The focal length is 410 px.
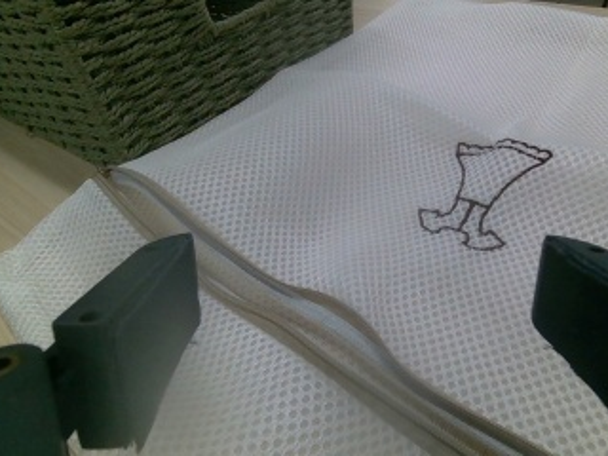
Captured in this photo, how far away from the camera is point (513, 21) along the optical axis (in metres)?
0.363

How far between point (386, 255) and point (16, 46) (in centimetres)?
25.5

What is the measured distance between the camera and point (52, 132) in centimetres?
30.9

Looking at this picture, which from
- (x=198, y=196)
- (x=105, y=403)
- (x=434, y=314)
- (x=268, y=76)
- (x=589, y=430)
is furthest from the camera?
(x=268, y=76)

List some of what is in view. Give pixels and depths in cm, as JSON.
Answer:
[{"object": "basket", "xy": [143, 65], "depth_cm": 24.8}, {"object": "zipper", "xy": [306, 314], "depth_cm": 17.4}]

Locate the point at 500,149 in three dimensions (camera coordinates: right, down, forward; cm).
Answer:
(11.1, -4.4, 22.6)

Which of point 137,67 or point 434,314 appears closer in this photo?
point 434,314

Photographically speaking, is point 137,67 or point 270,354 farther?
point 137,67

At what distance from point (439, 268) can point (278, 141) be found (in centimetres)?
11.8

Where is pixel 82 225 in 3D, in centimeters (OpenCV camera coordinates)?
(-11.7, -0.2, 22.5)

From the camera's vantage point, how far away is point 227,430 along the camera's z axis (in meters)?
0.146

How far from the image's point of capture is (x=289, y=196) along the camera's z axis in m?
0.220

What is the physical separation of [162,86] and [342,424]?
8.87 inches

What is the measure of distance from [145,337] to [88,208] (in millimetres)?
179

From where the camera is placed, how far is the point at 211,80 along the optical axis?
0.291 meters

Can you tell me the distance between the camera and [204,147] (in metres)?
0.243

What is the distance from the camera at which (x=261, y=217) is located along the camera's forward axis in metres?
0.210

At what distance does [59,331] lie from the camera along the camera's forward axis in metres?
0.065
